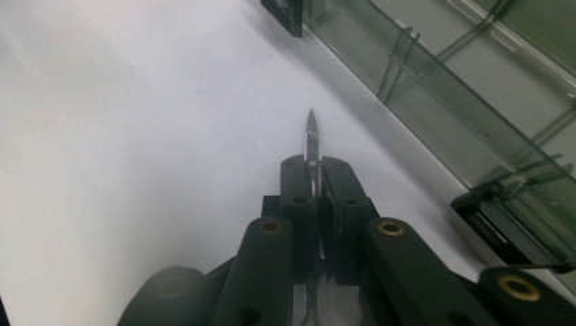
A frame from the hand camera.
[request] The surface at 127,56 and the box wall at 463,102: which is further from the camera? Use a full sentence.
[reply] Between the surface at 127,56 and the box wall at 463,102, the object deeper in the scene is the surface at 127,56.
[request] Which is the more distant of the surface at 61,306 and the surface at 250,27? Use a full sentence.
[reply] Between the surface at 61,306 and the surface at 250,27, the more distant from the lens is the surface at 250,27.
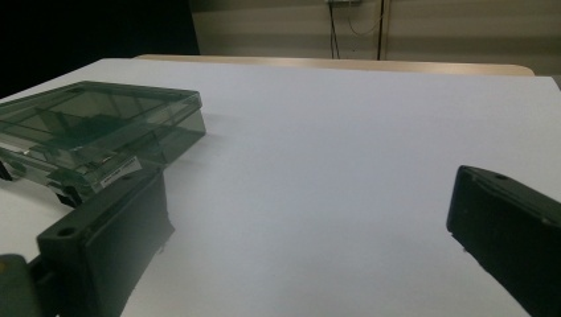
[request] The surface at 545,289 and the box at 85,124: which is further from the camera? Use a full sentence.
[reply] Between the surface at 545,289 and the box at 85,124, the object deeper in the scene is the box at 85,124.
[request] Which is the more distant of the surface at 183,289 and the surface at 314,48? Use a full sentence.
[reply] Between the surface at 183,289 and the surface at 314,48, the more distant from the lens is the surface at 314,48.
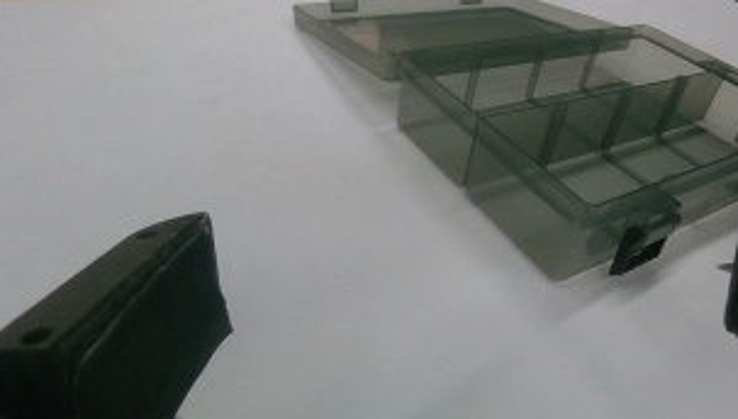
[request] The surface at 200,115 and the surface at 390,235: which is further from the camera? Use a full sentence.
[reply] Between the surface at 200,115 and the surface at 390,235, the object deeper in the scene is the surface at 200,115.
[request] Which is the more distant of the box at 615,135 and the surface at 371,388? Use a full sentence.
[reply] Between the box at 615,135 and the surface at 371,388, the more distant from the lens is the box at 615,135.
